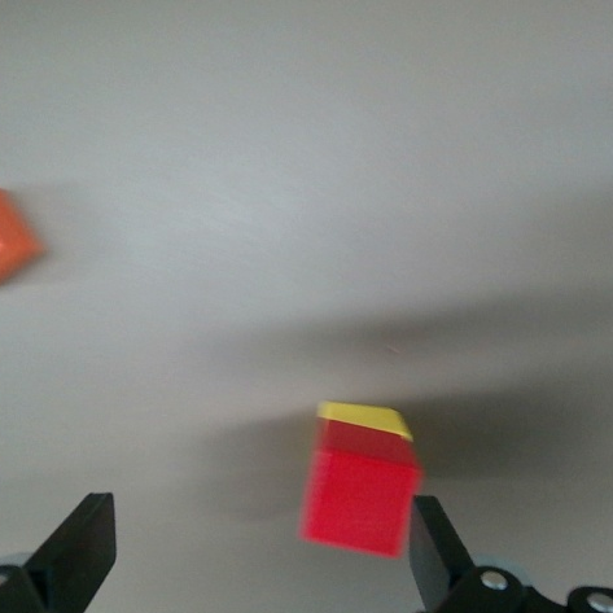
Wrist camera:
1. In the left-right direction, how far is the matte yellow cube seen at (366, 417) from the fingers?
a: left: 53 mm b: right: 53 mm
b: right: 53 mm
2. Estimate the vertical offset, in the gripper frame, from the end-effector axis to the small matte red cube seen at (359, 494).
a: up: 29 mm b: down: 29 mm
b: down: 29 mm
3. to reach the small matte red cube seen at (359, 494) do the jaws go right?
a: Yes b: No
a: Yes
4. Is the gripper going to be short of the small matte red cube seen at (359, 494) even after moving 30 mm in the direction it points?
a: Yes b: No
a: Yes
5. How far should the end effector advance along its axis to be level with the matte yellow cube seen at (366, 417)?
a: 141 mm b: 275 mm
a: 141 mm
